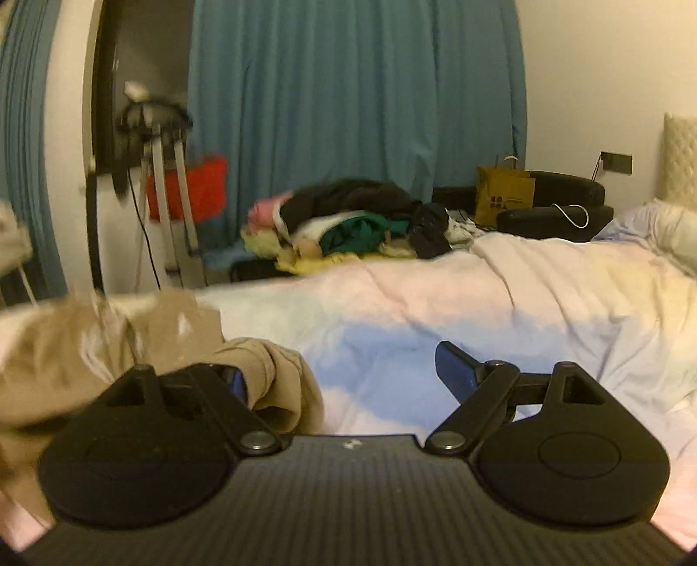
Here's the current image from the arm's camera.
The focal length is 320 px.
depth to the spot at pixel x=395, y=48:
43.5 inches
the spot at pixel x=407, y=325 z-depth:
13.9 inches
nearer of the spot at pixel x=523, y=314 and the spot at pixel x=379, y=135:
the spot at pixel x=523, y=314
